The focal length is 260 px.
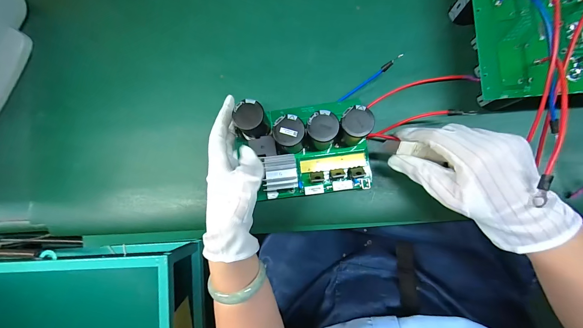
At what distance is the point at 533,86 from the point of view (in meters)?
0.265

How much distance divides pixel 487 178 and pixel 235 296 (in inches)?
11.05

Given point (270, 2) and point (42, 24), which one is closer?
point (270, 2)

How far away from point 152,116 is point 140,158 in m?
0.070

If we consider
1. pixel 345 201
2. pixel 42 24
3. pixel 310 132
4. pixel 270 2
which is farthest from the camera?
pixel 42 24

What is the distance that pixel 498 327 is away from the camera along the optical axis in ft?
1.248

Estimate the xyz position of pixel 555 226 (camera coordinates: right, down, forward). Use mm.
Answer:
(226, 53, 225)

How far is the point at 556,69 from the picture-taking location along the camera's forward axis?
0.770 feet

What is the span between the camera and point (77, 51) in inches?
16.06

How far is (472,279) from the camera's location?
0.395 meters

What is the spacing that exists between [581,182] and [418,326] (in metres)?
0.247

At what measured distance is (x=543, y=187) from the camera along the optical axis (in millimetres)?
217

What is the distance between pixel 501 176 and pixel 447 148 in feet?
0.161

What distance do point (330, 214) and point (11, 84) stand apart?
529 mm

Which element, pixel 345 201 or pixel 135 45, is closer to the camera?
pixel 345 201

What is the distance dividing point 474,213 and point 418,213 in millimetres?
77

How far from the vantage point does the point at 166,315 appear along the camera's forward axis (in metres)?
0.477

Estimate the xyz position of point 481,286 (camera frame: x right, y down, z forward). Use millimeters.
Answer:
(285, 184, 393)

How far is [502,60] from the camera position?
0.272m

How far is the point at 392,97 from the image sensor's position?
0.356 meters

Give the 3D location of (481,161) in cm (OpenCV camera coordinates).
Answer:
(16.7, -0.2, 23.2)

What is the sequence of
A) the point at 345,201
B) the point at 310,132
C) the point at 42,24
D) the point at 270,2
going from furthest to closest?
1. the point at 42,24
2. the point at 270,2
3. the point at 345,201
4. the point at 310,132

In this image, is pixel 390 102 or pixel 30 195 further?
pixel 30 195
